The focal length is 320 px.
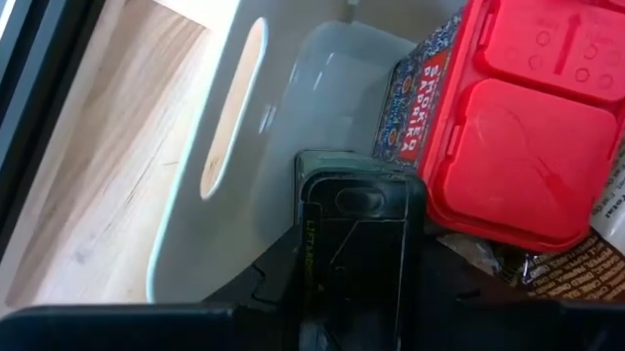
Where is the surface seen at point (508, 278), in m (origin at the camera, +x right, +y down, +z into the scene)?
(0.055, 0.029, 0.089)

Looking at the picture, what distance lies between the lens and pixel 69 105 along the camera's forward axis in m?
0.151

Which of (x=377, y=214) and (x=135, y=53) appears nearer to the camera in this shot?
(x=377, y=214)

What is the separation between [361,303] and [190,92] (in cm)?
12.4

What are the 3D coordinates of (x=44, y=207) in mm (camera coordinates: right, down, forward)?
(-130, 16, 155)

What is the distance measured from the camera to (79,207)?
0.156 meters

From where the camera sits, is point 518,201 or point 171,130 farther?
point 171,130

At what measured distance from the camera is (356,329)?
0.243ft

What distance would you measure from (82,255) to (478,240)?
0.175 metres

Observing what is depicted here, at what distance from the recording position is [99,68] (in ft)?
0.492

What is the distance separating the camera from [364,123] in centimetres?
14.6

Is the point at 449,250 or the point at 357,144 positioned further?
the point at 357,144

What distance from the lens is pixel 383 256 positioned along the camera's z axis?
0.072 m

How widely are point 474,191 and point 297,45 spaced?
0.102 m

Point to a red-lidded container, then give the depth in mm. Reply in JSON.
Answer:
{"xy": [533, 137], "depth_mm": 70}

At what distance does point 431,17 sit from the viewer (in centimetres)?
14.1

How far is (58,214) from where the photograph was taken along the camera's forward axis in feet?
0.511

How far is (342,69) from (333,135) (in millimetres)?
29
